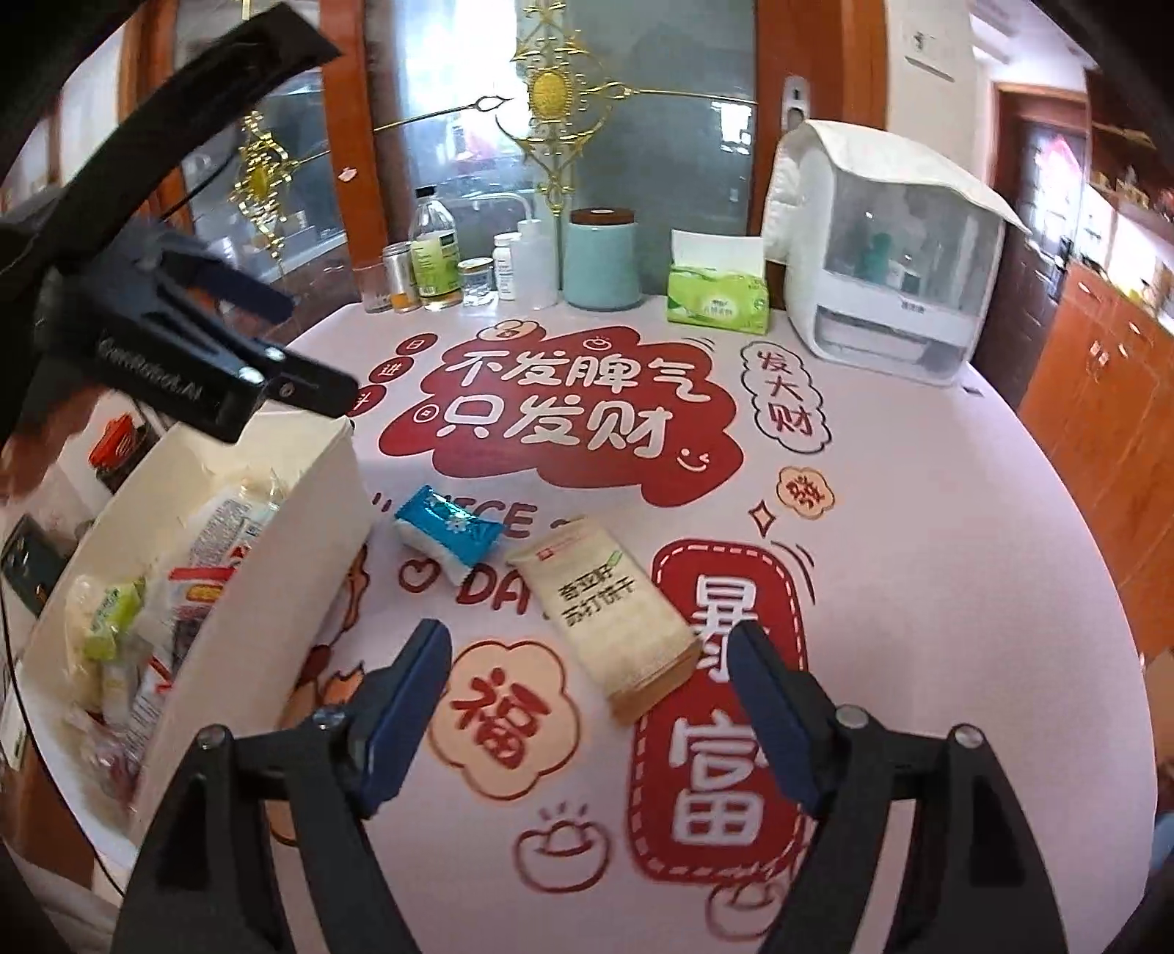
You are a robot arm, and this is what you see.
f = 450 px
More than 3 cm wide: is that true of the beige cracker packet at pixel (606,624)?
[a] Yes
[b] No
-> a
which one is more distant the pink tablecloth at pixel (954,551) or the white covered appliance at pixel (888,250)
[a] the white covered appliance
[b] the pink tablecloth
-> a
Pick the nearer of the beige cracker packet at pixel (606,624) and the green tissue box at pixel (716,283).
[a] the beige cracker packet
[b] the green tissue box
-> a
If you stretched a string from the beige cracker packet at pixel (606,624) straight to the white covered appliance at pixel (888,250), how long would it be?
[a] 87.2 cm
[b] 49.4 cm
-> b
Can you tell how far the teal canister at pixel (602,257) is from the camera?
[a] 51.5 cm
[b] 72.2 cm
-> a
